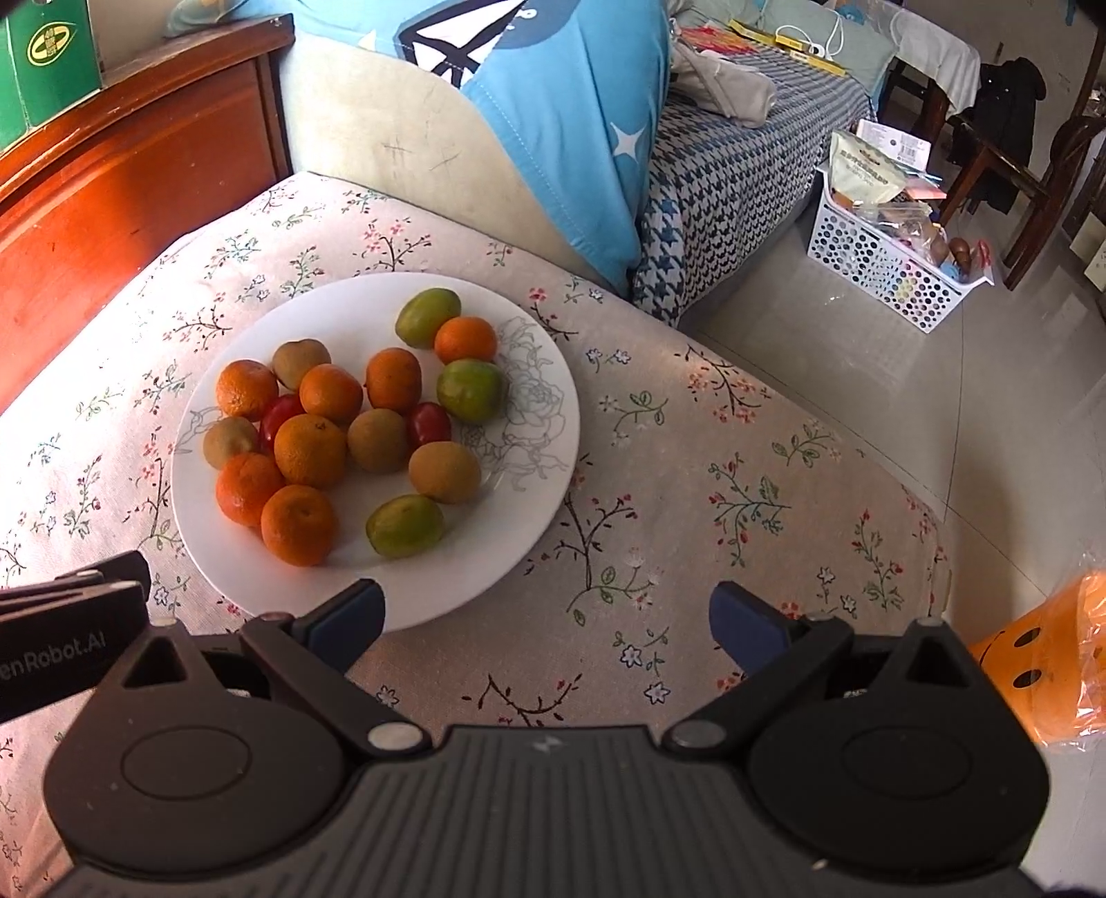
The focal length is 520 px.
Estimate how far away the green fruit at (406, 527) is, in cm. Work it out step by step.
Actual size ≈ 2.3 cm
Opposite edges: (392, 499), (419, 552)
Size in the image = √((419 − 392)² + (552 − 499)²) = 59 px
Depth = focal length × actual size ÷ size in the image = 520 × 2.3 ÷ 59 = 20.3 cm
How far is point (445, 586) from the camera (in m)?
0.191
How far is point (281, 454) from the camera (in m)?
0.196
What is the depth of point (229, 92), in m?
0.269
